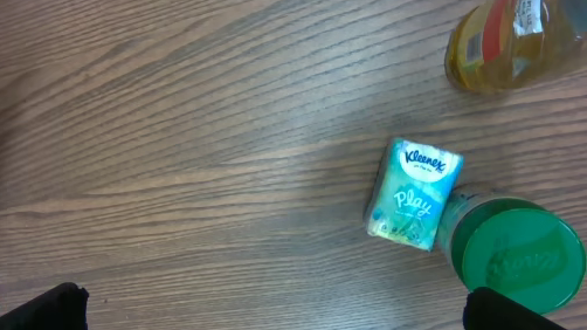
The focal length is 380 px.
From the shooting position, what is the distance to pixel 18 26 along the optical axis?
1.096 feet

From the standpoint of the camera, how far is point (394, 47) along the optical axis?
289 millimetres

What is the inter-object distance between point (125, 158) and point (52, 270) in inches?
5.52

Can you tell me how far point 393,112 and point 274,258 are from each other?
15.5cm

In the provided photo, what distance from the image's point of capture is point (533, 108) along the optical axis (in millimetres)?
280

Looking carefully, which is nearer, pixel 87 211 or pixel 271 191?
pixel 271 191

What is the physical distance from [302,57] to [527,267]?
8.19 inches

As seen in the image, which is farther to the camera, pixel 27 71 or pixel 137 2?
pixel 27 71

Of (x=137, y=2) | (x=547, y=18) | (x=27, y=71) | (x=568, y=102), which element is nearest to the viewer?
(x=547, y=18)

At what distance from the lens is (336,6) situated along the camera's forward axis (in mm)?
292

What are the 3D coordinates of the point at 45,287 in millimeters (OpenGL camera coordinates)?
(-244, -120, -363)

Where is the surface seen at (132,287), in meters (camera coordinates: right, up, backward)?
(-0.150, -0.114, -0.348)

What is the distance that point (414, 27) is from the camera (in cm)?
28.5

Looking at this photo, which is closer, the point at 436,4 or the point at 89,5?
the point at 436,4

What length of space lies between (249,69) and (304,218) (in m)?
0.130

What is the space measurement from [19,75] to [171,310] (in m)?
0.258

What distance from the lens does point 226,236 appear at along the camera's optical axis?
32.8 centimetres

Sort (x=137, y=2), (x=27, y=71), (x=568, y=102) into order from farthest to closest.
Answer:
(x=27, y=71) → (x=137, y=2) → (x=568, y=102)

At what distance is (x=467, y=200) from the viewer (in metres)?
0.261

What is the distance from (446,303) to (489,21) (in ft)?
0.705

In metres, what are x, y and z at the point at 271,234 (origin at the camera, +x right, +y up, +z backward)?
(-0.018, -0.059, -0.322)

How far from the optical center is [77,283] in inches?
14.06

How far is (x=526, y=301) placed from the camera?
0.713 feet
